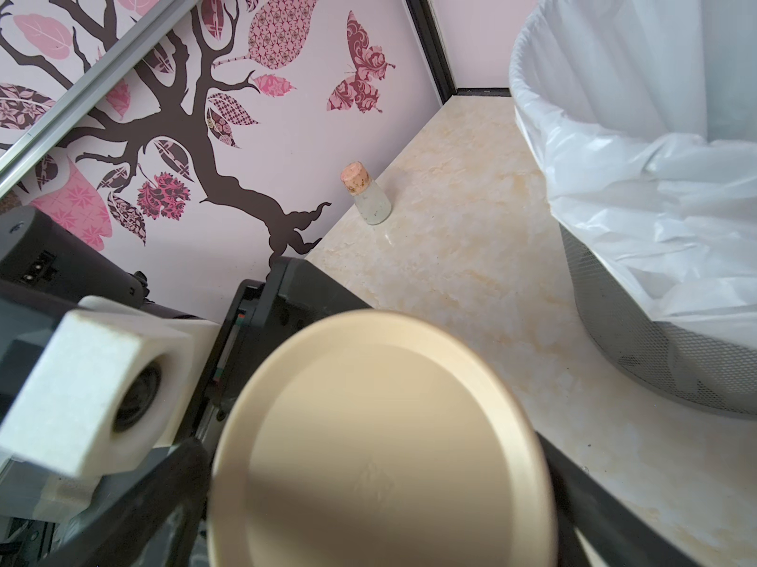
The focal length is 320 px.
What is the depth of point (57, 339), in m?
0.073
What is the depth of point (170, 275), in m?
0.646
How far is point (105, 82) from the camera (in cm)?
46.6
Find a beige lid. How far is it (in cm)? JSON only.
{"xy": [350, 402], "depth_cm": 8.5}
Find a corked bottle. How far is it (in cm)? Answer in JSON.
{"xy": [372, 201], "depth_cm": 61.8}
